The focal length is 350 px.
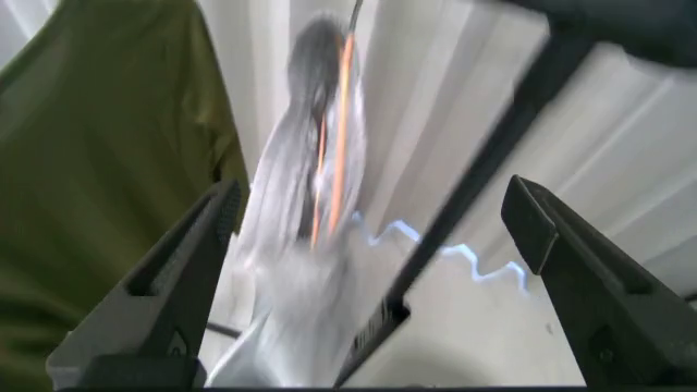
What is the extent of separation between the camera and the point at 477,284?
4.348 feet

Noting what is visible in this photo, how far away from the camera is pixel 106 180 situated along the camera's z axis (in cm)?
40.4

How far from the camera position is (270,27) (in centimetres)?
86.0

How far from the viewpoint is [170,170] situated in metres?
0.47

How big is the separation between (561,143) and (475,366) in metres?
0.74

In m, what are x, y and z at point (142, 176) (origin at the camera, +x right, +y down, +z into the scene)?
(-0.259, -0.022, 0.439)

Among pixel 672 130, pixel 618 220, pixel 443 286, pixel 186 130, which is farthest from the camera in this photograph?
pixel 443 286

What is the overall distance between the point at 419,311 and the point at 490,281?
13.51 inches

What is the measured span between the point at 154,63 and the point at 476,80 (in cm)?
65.7

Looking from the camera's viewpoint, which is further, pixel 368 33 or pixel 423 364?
pixel 423 364

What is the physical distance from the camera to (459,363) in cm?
112.4

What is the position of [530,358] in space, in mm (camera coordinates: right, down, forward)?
(625, 560, 1178)

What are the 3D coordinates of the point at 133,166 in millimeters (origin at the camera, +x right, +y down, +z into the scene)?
(-261, -35, 424)

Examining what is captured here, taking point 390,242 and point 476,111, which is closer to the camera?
point 476,111

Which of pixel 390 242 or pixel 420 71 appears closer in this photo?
pixel 420 71

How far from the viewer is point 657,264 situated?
3.667 ft

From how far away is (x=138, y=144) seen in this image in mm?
424

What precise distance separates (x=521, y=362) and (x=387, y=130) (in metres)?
0.90

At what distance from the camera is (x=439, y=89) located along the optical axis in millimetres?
833

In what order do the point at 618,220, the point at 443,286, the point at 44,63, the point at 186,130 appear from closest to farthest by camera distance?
the point at 44,63 < the point at 186,130 < the point at 618,220 < the point at 443,286

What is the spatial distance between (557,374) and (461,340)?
1.128 feet

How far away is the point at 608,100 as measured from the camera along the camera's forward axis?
745 mm

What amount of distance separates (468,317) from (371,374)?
0.41 meters
